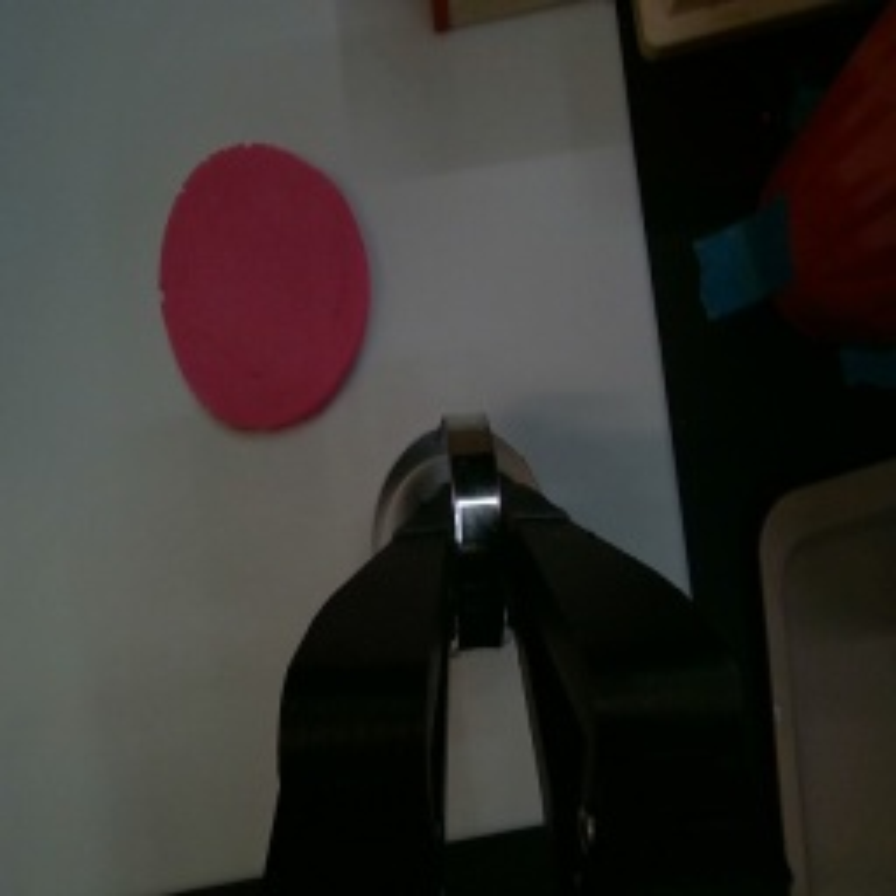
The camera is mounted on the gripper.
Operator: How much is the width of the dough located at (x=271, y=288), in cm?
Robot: ~8.1 cm
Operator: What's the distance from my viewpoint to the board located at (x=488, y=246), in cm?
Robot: ~21.3 cm
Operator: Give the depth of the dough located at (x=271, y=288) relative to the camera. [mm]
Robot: ~206 mm
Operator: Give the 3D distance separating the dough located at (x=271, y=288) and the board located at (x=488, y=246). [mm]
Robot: ~84 mm
